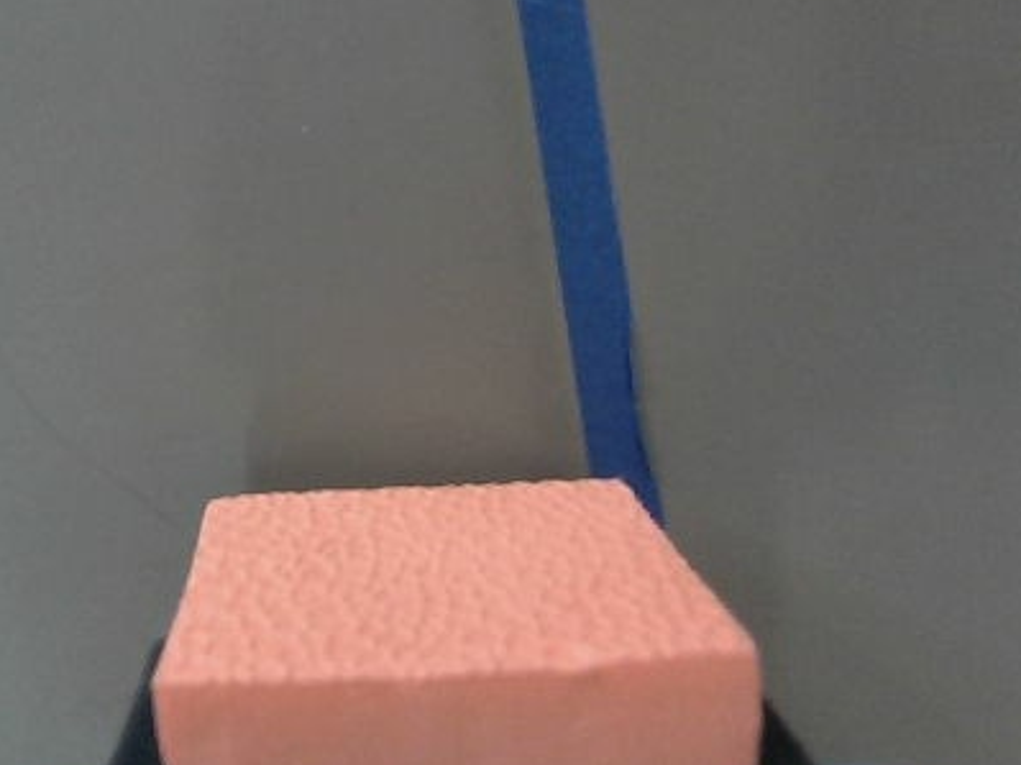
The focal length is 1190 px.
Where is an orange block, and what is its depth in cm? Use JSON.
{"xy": [487, 681], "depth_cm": 12.1}
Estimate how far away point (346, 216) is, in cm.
17.4
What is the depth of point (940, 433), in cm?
17.0
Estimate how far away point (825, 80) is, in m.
0.169
